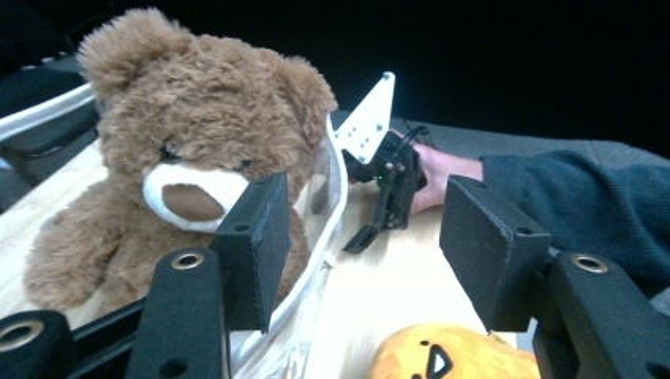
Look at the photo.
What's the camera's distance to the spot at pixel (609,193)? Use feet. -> 1.2 feet
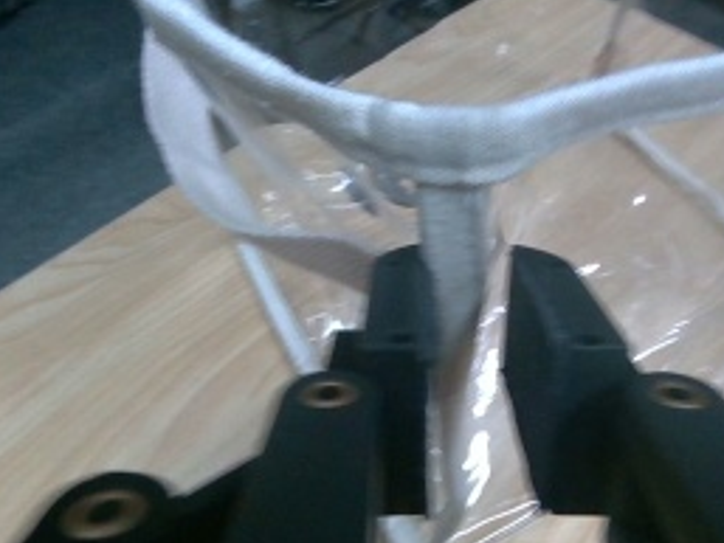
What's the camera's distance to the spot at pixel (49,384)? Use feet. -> 1.0 feet
